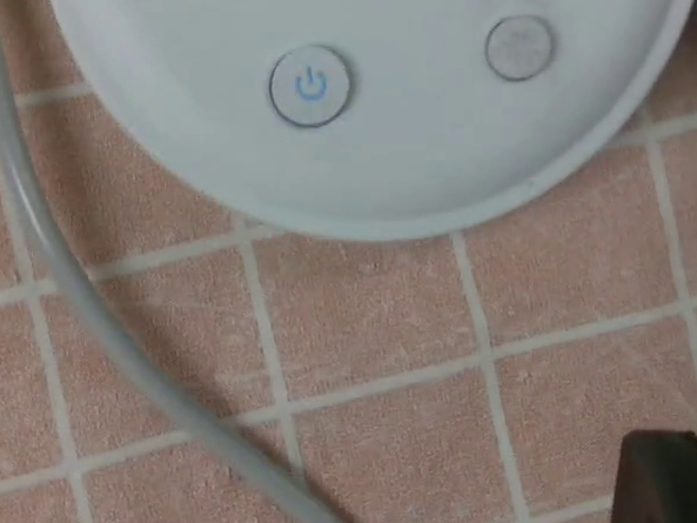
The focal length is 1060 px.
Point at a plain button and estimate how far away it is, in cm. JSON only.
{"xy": [520, 48], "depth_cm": 22.5}
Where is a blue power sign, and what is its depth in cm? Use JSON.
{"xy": [309, 87], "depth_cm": 21.9}
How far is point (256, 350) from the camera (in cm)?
24.8
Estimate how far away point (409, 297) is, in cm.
25.2
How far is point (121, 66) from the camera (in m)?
0.22
